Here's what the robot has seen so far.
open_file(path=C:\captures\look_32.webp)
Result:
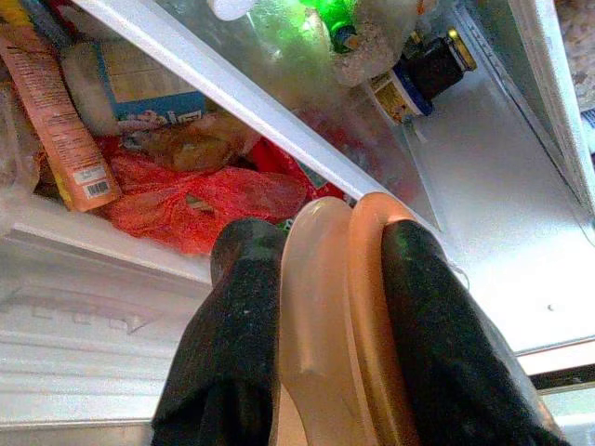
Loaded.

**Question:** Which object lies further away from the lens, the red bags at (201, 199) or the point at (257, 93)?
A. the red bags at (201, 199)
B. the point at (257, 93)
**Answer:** A

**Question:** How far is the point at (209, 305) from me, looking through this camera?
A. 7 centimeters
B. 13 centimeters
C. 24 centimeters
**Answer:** A

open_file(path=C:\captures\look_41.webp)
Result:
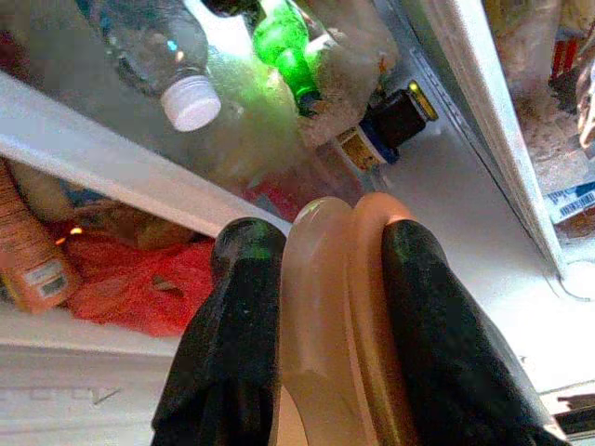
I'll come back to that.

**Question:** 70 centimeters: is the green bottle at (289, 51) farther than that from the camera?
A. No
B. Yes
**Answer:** A

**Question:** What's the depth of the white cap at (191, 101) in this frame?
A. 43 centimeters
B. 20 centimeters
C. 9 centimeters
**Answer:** B

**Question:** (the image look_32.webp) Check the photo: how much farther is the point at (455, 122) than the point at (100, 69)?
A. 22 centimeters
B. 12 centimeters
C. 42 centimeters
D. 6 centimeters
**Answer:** A

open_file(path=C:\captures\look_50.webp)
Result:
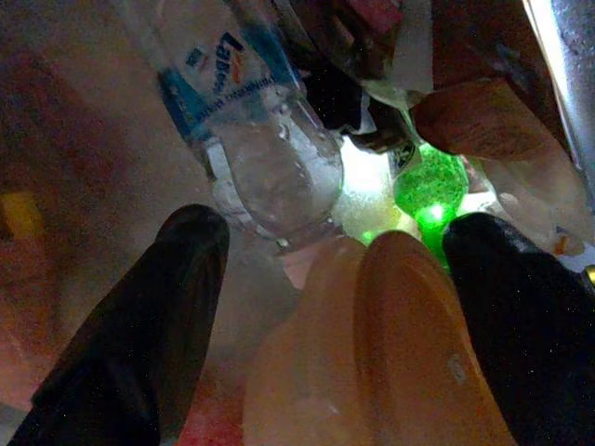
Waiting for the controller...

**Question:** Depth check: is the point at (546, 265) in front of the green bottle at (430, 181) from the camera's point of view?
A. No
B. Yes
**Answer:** B

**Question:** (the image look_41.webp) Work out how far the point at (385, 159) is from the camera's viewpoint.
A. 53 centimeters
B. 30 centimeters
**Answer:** A

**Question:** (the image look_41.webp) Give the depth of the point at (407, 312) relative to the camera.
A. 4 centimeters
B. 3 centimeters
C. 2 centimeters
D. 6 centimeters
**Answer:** D

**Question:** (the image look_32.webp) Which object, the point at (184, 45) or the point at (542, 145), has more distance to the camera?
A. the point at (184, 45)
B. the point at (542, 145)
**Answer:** B

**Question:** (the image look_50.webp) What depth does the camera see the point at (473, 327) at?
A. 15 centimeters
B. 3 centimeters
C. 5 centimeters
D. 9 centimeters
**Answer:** D

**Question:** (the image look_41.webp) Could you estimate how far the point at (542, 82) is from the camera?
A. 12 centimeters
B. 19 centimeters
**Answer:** B

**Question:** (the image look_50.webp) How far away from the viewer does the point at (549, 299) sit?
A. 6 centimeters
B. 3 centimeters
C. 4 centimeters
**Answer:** A

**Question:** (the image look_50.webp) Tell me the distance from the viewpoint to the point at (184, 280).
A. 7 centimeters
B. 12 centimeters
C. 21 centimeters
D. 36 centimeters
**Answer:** A

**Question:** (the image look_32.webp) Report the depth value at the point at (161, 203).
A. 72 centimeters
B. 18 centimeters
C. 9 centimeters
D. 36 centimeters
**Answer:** D

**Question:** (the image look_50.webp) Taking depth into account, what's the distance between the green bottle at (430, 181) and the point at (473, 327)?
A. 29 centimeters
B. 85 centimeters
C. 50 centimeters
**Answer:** A

